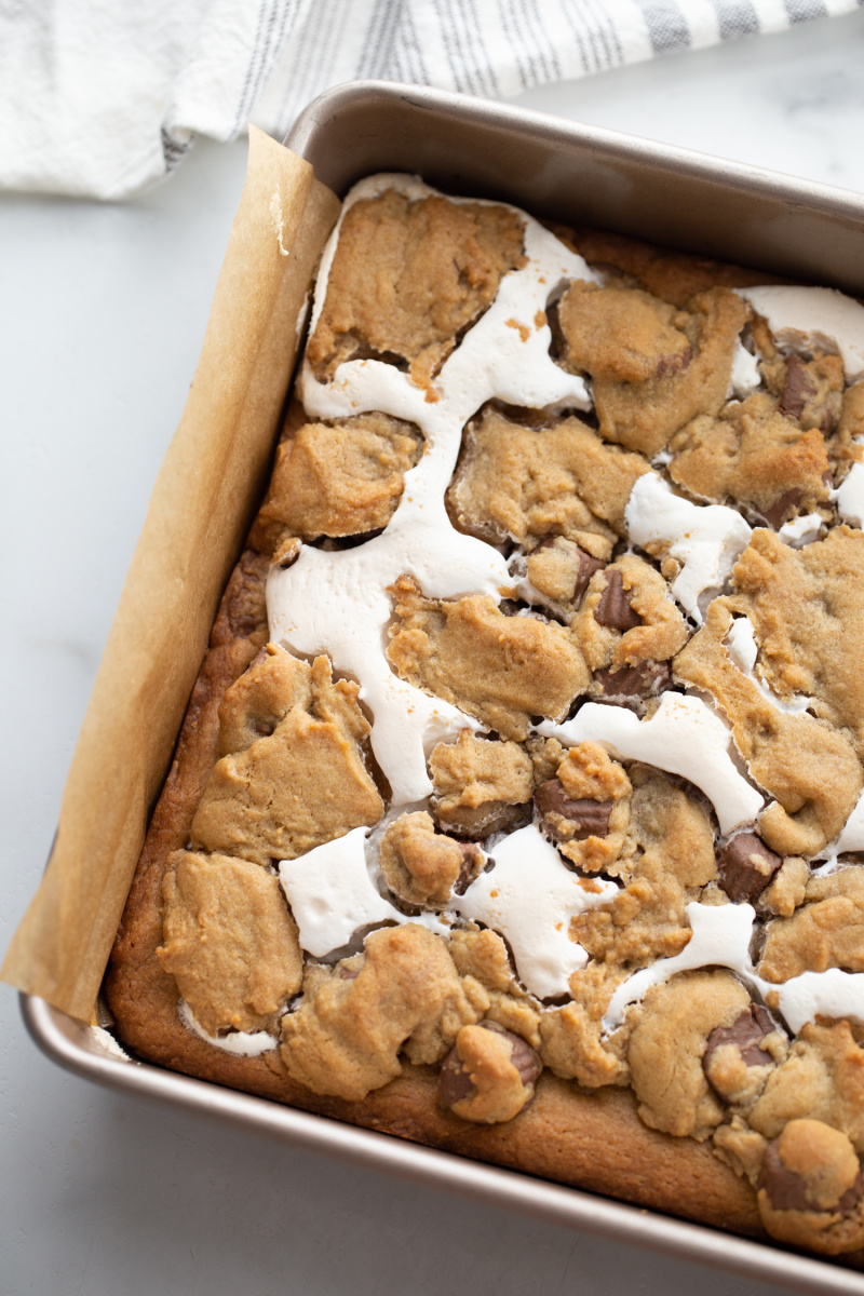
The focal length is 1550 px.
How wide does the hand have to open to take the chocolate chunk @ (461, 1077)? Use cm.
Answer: 2.5 cm
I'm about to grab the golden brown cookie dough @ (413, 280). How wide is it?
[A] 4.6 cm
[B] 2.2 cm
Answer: A
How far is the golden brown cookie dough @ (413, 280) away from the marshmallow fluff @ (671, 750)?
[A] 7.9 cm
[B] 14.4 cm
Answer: B
